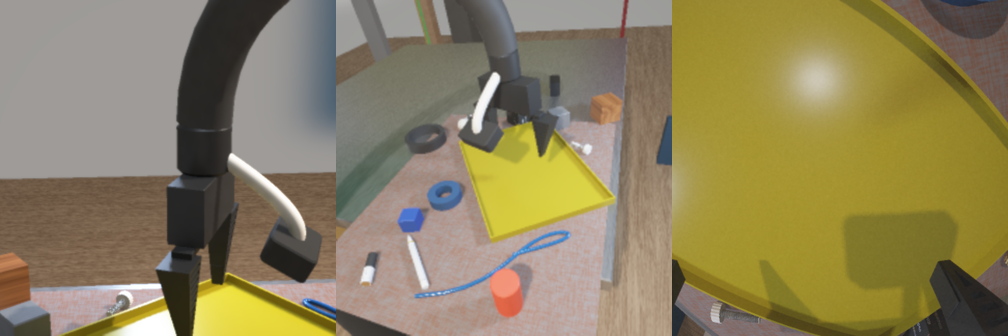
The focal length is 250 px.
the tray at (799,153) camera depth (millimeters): 122
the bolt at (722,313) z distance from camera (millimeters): 168
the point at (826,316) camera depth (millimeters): 186
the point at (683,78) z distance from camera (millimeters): 100
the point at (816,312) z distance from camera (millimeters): 182
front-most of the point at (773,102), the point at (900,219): point at (773,102)
